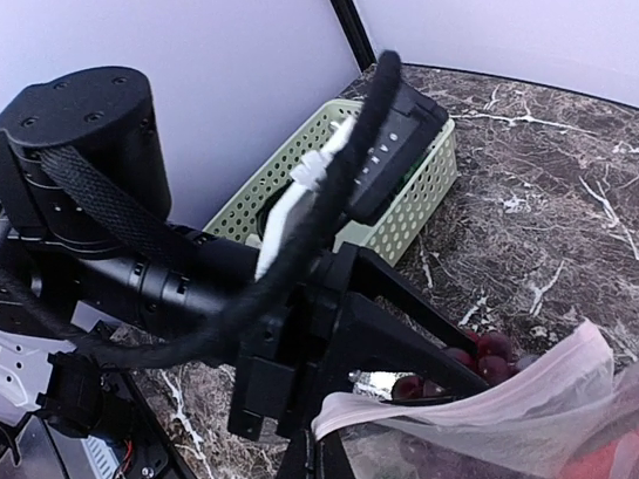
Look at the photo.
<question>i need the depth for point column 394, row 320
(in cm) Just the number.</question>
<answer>14.7</answer>
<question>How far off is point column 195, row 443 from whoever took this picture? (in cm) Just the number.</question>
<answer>39.7</answer>
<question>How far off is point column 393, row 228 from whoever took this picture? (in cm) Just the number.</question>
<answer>39.2</answer>
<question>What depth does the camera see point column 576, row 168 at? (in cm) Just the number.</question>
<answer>41.7</answer>
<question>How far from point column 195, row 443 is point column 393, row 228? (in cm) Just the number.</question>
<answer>32.0</answer>
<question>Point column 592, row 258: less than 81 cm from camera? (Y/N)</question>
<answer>Y</answer>
